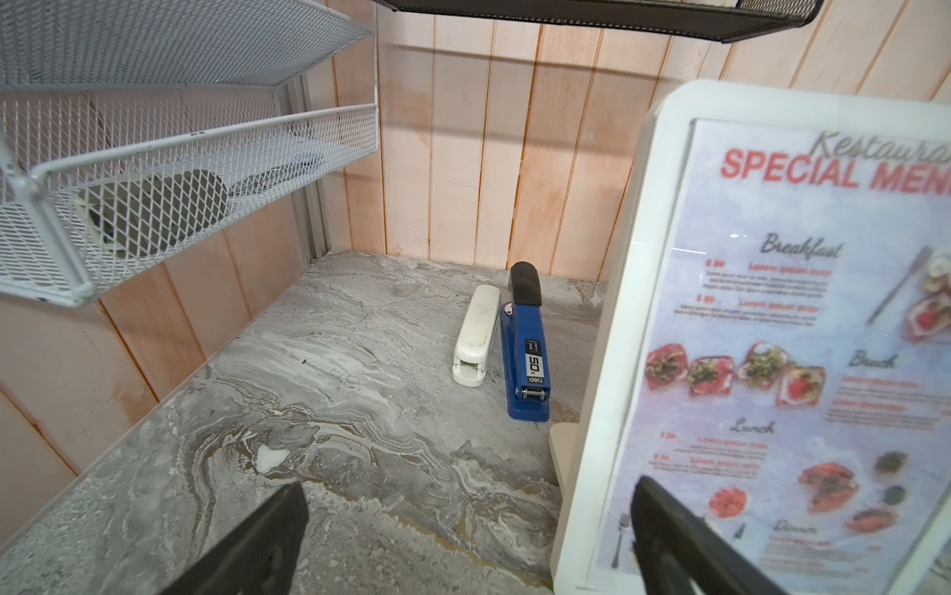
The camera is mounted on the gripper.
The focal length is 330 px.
- tip-to-menu holder at pixel (624, 309) offset: right 5.7 cm, up 3.2 cm, forward 4.4 cm
